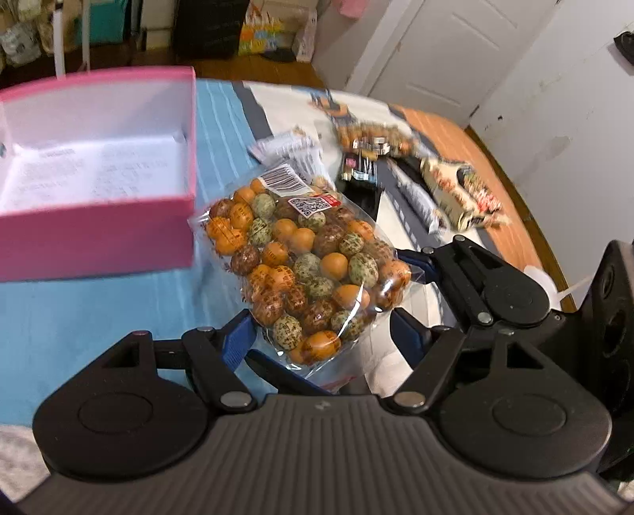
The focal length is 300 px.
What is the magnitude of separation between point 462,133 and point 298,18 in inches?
53.60

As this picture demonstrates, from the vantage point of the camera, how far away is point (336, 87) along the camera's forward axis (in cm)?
139.9

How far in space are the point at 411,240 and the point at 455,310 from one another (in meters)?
0.250

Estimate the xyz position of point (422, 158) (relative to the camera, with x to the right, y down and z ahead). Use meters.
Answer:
(0.178, -0.150, 0.479)

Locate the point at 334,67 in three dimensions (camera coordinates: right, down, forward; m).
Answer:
(0.074, -0.948, 1.380)

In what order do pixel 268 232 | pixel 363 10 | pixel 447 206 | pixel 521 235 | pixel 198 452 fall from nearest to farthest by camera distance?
pixel 198 452
pixel 268 232
pixel 447 206
pixel 521 235
pixel 363 10

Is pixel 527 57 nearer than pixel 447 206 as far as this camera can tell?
No

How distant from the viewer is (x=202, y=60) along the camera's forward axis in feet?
4.044

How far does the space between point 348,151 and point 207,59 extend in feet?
4.321

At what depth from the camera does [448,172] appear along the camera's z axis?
1.491 ft

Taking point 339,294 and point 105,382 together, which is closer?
point 105,382

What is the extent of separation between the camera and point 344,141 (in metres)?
0.447

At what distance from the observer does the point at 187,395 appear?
5.9 centimetres

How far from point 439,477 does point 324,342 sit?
104mm

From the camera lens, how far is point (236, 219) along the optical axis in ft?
0.610

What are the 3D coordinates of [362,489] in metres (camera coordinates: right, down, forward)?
(0.007, 0.041, 0.036)

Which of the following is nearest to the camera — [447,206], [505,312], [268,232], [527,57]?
[505,312]

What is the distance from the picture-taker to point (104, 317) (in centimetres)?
21.6

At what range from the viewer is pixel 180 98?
1.019 feet

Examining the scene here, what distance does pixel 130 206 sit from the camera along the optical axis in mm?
179

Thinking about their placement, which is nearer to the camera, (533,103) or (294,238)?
(294,238)

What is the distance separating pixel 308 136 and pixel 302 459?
0.445 meters

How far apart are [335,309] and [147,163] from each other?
0.311m
